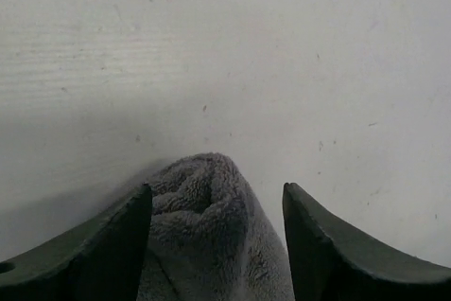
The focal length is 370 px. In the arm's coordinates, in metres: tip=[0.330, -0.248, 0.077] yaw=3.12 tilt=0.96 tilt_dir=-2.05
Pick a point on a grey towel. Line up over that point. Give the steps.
Grey towel: pixel (216, 291)
Where the gripper would land: (183, 178)
Offset right in the picture ≈ 0.007 m
Offset up in the picture ≈ -0.048 m
Picture right, in the arm's axes = (cos(yaw), sin(yaw)) = (cos(3.12), sin(3.12)) = (-1.000, 0.022)
Picture up, in the arm's axes = (-sin(yaw), cos(yaw)) = (-0.022, -1.000)
Move = offset right × picture right + offset up × picture up = 0.007 × (-1.000, 0.022) + (-0.048) × (-0.022, -1.000) = (-0.006, 0.048) m
New position = tip + move = (0.330, -0.248) + (-0.006, 0.048) = (0.324, -0.200) m
Length of the move = √((-0.006)² + 0.048²) = 0.048 m
Lined up already (within 0.02 m)? 0.048 ≥ 0.02, so no
